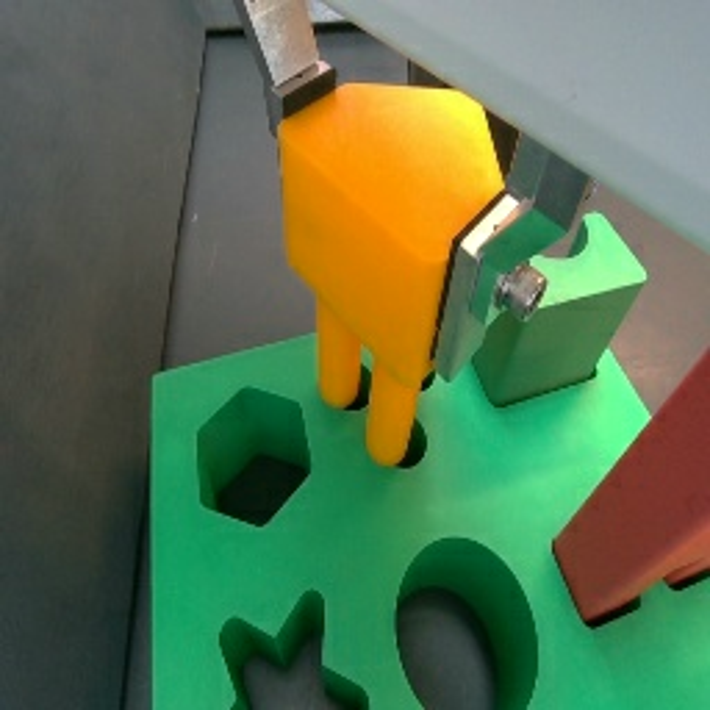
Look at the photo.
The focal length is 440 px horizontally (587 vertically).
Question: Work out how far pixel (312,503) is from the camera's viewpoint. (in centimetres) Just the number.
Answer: 18.3

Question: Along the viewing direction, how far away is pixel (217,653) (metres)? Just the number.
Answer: 0.156

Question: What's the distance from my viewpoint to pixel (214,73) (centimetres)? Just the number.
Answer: 45.6

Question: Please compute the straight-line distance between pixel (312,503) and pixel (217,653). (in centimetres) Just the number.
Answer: 5.4

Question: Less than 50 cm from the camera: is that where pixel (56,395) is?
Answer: Yes

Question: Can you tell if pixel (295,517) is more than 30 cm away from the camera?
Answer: No

